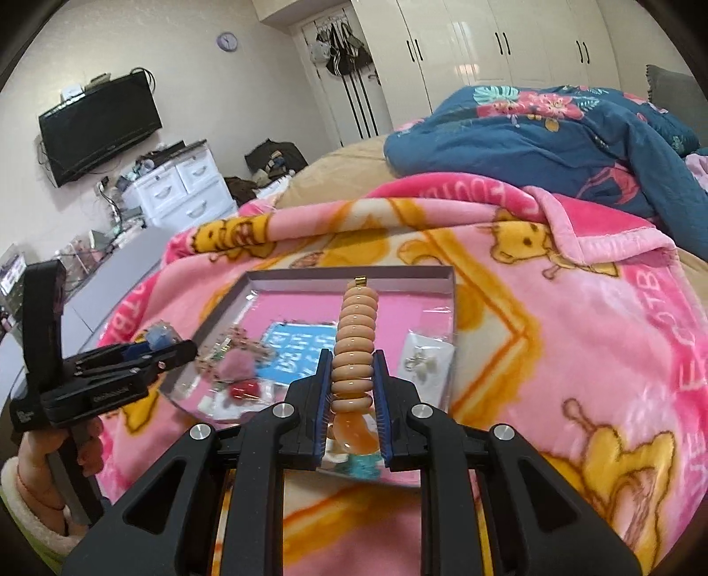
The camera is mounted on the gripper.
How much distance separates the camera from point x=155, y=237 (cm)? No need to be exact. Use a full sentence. The distance from the camera to point x=155, y=237 is 106 cm.
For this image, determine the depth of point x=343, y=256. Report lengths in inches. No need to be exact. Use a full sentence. Point x=343, y=256 is at a depth of 17 in.
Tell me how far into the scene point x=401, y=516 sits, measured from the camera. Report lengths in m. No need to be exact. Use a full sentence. The camera sees point x=401, y=516 at a depth of 0.14 m.
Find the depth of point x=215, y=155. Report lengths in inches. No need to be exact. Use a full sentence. Point x=215, y=155 has a depth from the camera of 67 in.
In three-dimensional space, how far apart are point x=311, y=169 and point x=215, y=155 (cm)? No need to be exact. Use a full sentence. Going straight from point x=311, y=169 to point x=215, y=155 covers 116 cm.
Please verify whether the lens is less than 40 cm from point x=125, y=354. Yes.
